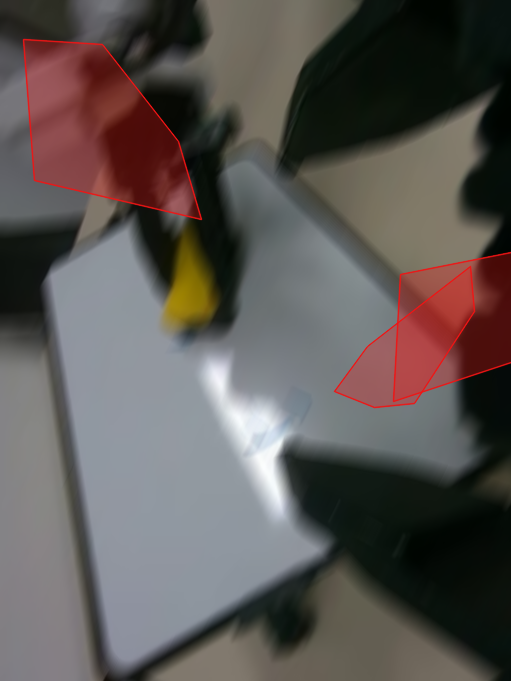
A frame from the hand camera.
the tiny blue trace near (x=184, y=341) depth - 24.6 cm
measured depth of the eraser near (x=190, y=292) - 23.0 cm
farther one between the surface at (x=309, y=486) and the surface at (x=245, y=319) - The surface at (x=245, y=319)
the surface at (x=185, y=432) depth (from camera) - 21.3 cm
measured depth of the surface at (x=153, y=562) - 18.3 cm
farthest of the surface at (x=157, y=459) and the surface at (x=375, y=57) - The surface at (x=157, y=459)
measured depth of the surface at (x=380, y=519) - 6.4 cm
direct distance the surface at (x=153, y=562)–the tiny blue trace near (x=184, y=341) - 11.5 cm
